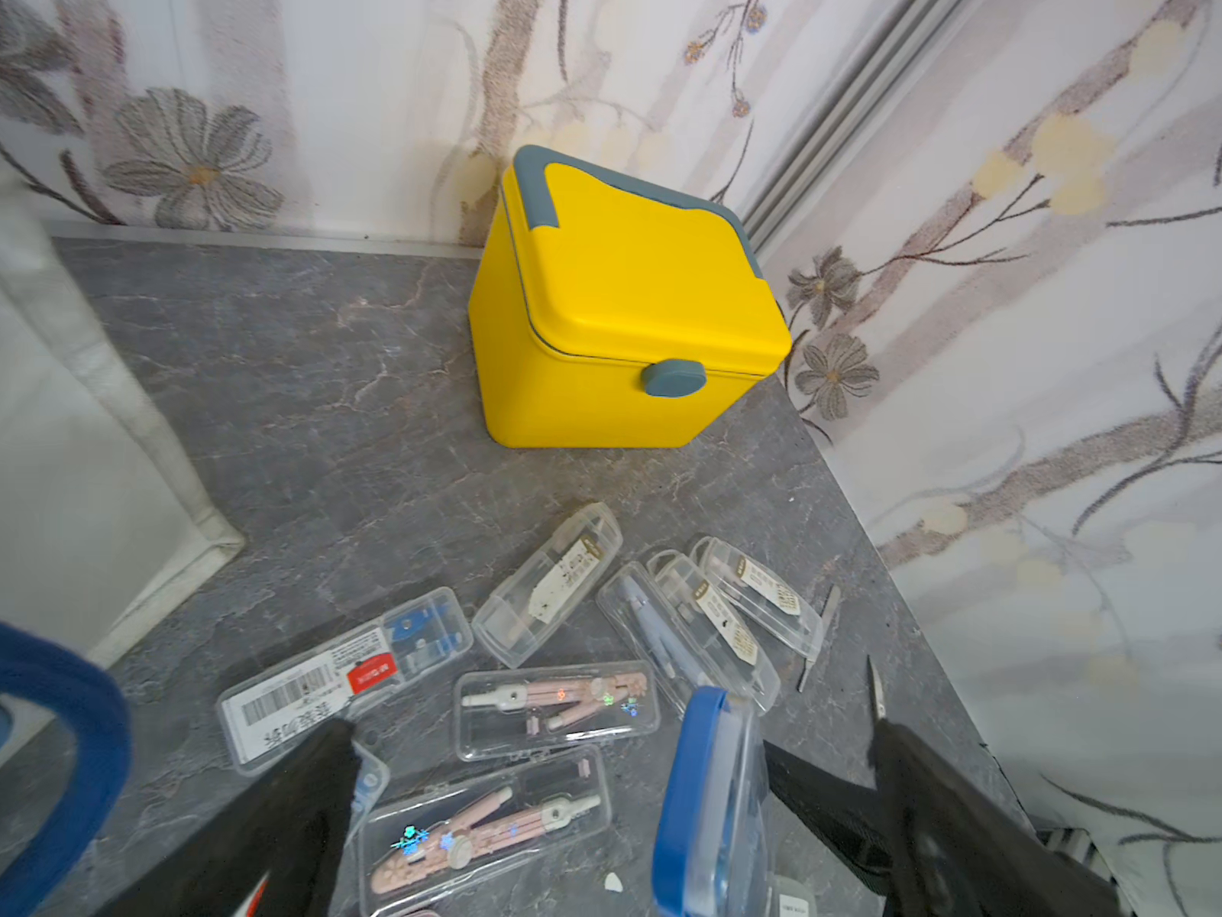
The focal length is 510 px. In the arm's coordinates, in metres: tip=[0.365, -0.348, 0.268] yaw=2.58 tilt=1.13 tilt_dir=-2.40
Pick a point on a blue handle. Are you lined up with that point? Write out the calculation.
Blue handle: pixel (27, 682)
Going straight down, the gripper lands at: (392, 799)
Gap right in the image ~ -0.112 m
Gap up in the image ~ 0.016 m
Image right, in the arm's axes = (cos(yaw), sin(yaw)) = (cos(2.58), sin(2.58)) = (-0.846, 0.533)
Image up, in the arm's axes = (-sin(yaw), cos(yaw)) = (-0.533, -0.846)
Move = gap right * image right + gap up * image up = -0.112 * (-0.846, 0.533) + 0.016 * (-0.533, -0.846) = (0.086, -0.073) m
Target = tip + move = (0.365, -0.348) + (0.086, -0.073) = (0.451, -0.421) m
Length of the move = sqrt(0.086**2 + (-0.073)**2) = 0.113 m
Lined up (within 0.02 m)? 0.113 >= 0.02, so no
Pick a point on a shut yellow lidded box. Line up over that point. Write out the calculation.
Shut yellow lidded box: pixel (630, 318)
Going straight down, the gripper lands at: (392, 799)
Gap right in the image ~ 0.061 m
Gap up in the image ~ 0.226 m
Image right, in the arm's axes = (cos(yaw), sin(yaw)) = (cos(2.58), sin(2.58)) = (-0.846, 0.533)
Image up, in the arm's axes = (-sin(yaw), cos(yaw)) = (-0.533, -0.846)
Move = gap right * image right + gap up * image up = 0.061 * (-0.846, 0.533) + 0.226 * (-0.533, -0.846) = (-0.172, -0.159) m
Target = tip + move = (0.365, -0.348) + (-0.172, -0.159) = (0.193, -0.507) m
Length of the move = sqrt((-0.172)**2 + (-0.159)**2) = 0.234 m
Lined up before the move (within 0.02 m)? 0.234 >= 0.02, so no
